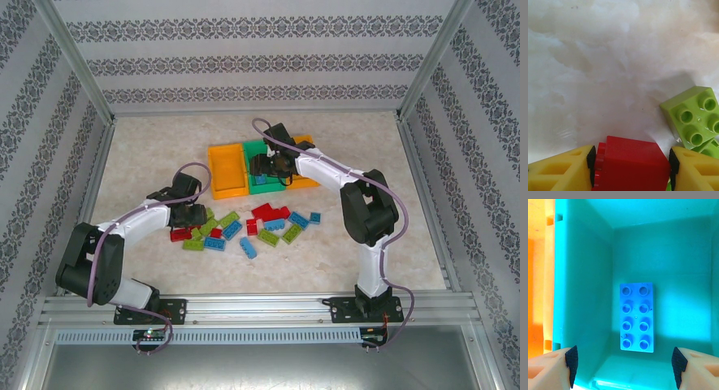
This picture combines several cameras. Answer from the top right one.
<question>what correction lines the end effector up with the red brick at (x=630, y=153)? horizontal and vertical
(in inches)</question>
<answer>left by 0.1, then up by 0.1</answer>
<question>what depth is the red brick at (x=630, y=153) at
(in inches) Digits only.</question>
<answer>3.6</answer>
